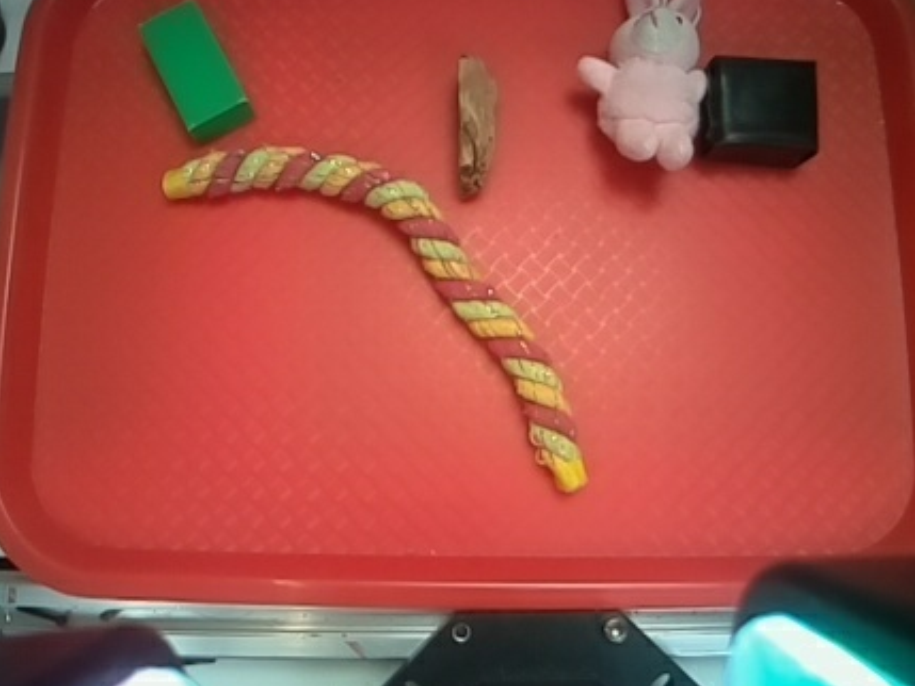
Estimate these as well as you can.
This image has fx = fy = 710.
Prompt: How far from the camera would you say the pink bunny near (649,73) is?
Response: 281 mm

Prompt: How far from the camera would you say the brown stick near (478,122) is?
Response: 285 mm

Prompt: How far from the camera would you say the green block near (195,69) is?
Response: 296 mm

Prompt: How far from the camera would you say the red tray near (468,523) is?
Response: 286 mm

